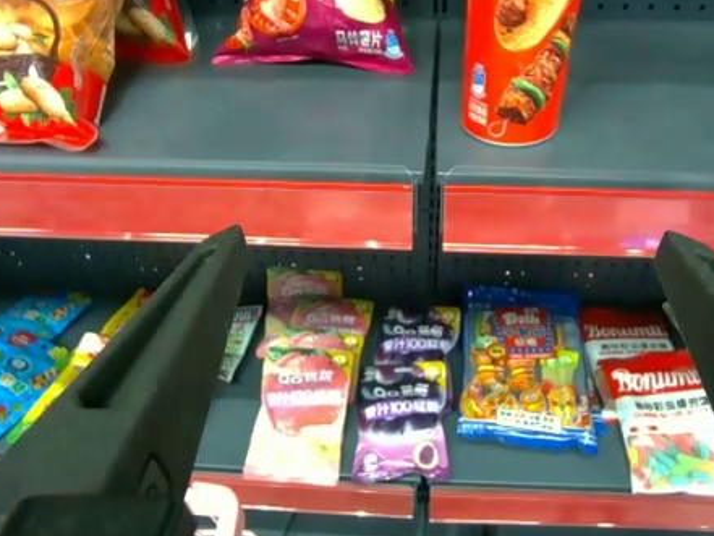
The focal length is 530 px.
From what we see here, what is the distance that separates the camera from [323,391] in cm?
64.2

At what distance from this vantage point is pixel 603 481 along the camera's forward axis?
1.827 feet

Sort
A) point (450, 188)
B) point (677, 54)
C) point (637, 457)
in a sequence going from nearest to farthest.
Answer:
point (450, 188)
point (677, 54)
point (637, 457)

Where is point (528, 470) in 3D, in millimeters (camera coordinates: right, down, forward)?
(196, 230, 572)

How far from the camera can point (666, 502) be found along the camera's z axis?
54.2cm

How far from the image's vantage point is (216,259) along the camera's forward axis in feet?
0.369

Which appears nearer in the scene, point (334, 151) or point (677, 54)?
point (334, 151)

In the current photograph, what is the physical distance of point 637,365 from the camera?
61.8cm

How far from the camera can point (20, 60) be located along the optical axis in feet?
1.198

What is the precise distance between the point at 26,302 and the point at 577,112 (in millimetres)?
822

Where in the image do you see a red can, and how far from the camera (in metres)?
(522, 52), 0.289 metres

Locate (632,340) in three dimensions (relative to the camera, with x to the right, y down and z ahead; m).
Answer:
(0.371, 0.098, 0.663)

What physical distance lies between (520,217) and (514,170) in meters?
0.028

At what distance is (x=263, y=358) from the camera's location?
2.360 feet

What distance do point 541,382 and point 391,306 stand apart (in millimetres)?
242

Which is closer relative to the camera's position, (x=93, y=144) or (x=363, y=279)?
(x=93, y=144)

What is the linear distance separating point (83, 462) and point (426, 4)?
52.6 centimetres

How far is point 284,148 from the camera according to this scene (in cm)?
34.0
